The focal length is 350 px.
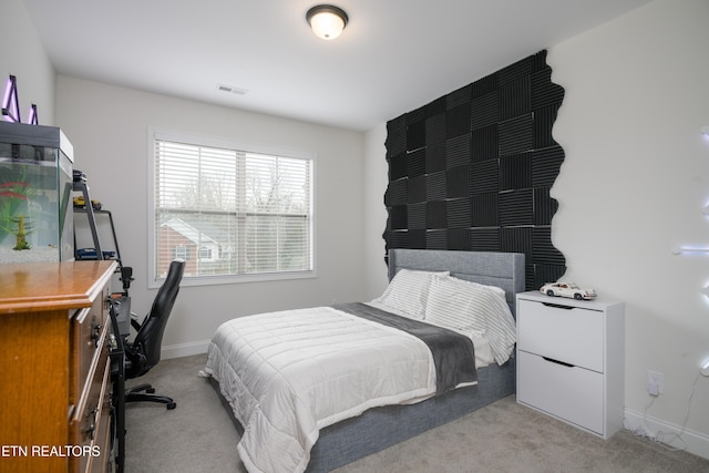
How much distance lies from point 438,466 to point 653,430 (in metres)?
1.46

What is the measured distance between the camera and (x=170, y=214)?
147 inches

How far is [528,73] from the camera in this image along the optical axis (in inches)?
116

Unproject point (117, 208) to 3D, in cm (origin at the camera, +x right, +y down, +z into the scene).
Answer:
(-230, -27, 345)

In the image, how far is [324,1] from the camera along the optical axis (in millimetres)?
2234

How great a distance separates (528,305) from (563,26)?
2.02 meters

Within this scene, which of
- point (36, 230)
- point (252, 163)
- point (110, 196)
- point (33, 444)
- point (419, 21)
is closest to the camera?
point (33, 444)

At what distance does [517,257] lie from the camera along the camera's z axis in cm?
291

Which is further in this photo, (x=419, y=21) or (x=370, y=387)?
(x=419, y=21)

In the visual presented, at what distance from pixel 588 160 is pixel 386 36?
1.75 metres

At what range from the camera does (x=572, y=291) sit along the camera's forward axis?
2.46m

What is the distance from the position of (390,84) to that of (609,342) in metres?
2.78

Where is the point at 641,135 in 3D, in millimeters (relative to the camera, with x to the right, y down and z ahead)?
(1899, -666, 2340)

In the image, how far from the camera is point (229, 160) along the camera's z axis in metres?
4.04

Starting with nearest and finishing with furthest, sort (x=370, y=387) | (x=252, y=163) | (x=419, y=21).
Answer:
(x=370, y=387)
(x=419, y=21)
(x=252, y=163)

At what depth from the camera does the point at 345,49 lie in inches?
110

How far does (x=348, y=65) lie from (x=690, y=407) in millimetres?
3369

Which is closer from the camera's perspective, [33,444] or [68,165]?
[33,444]

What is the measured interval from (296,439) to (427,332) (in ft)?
3.84

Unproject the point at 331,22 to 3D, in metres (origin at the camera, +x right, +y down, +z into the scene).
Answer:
(-0.15, -1.40, 2.32)

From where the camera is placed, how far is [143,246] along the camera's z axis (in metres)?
3.55

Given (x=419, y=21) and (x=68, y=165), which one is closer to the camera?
(x=68, y=165)

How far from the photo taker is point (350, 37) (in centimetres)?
263
